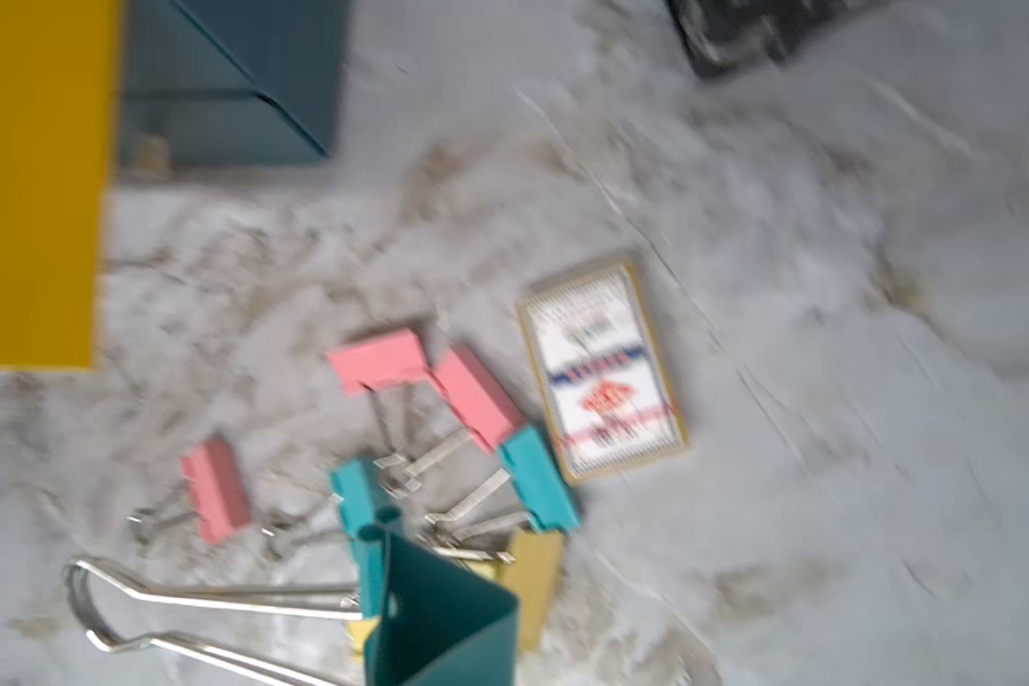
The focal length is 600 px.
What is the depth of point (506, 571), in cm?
29.6
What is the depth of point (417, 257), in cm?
33.2
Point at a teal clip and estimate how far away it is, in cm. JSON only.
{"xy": [523, 454], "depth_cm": 29.9}
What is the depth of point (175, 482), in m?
0.366
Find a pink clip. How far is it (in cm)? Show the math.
Pixel: (470, 388)
Opposite edges: (444, 358), (507, 438)
Size in the image = sqrt((507 - 444)**2 + (438 - 358)**2) = 102 px
Physical size ~ 5.0 cm
Depth = focal length * physical size / size in the image = 600 * 5.0 / 102 = 29.4 cm
